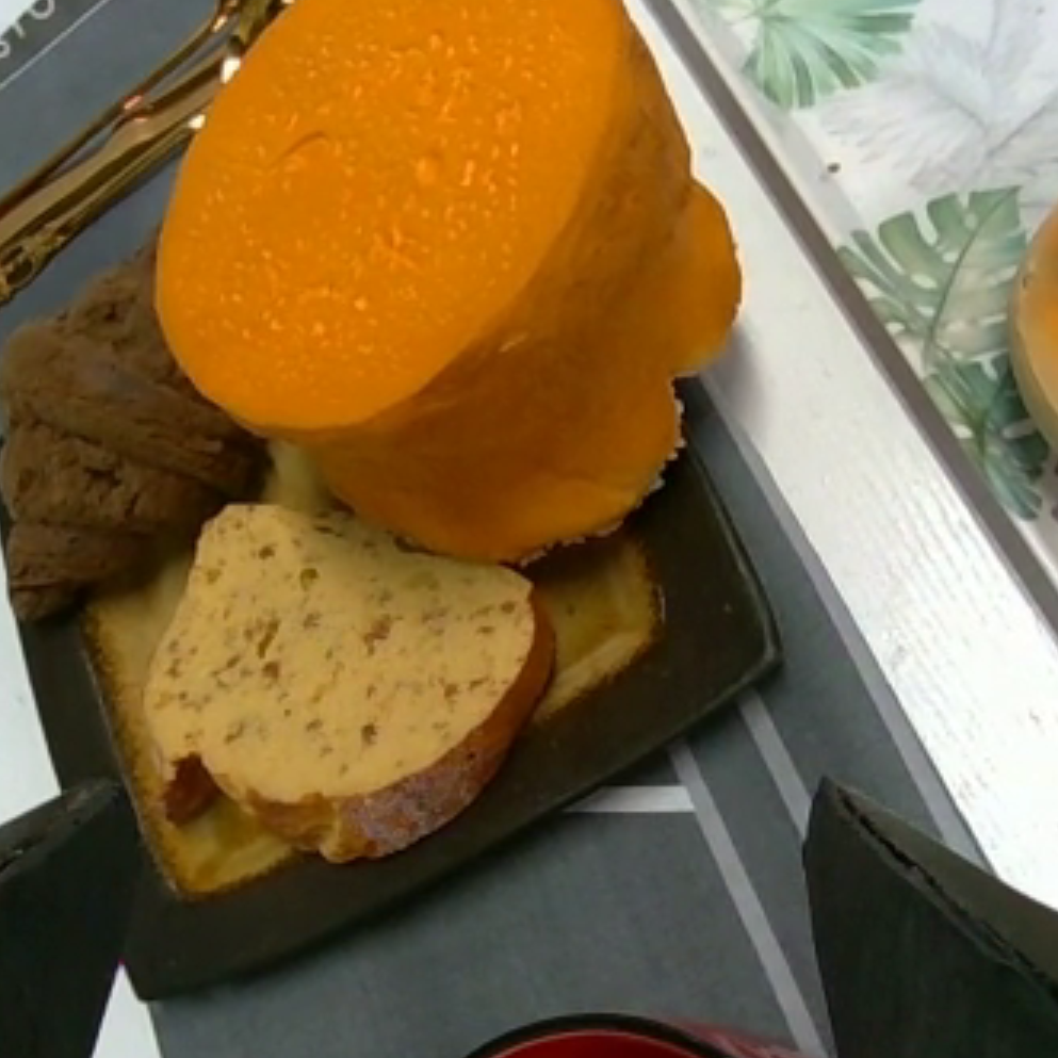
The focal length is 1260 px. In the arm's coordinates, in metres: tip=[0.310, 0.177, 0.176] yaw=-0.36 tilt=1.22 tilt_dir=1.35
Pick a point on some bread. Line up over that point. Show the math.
Bread: pixel (346, 676)
Going straight down, the gripper lands at: (745, 942)
Offset right in the picture ≈ -0.088 m
Offset up in the picture ≈ 0.064 m
Picture right, in the arm's axes = (cos(yaw), sin(yaw)) = (cos(-0.36), sin(-0.36)) = (0.936, -0.352)
Picture up, in the arm's axes = (-sin(yaw), cos(yaw)) = (0.352, 0.936)
Move = offset right * picture right + offset up * picture up = -0.088 * (0.936, -0.352) + 0.064 * (0.352, 0.936) = (-0.060, 0.091) m
Target = tip + move = (0.310, 0.177) + (-0.060, 0.091) = (0.250, 0.268) m
Distance to move = sqrt((-0.060)^2 + 0.091^2) = 0.109 m
Lined up already (within 0.02 m)? 0.109 >= 0.02, so no
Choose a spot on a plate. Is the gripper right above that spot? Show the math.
Plate: pixel (717, 644)
Going straight down, the gripper lands at: (745, 942)
Offset right in the picture ≈ 0.001 m
Offset up in the picture ≈ 0.066 m
Picture right, in the arm's axes = (cos(yaw), sin(yaw)) = (cos(-0.36), sin(-0.36)) = (0.936, -0.352)
Picture up, in the arm's axes = (-sin(yaw), cos(yaw)) = (0.352, 0.936)
Move = offset right * picture right + offset up * picture up = 0.001 * (0.936, -0.352) + 0.066 * (0.352, 0.936) = (0.024, 0.061) m
Target = tip + move = (0.310, 0.177) + (0.024, 0.061) = (0.334, 0.238) m
Distance to move = sqrt(0.024^2 + 0.061^2) = 0.066 m
Lined up (within 0.02 m)? 0.066 >= 0.02, so no
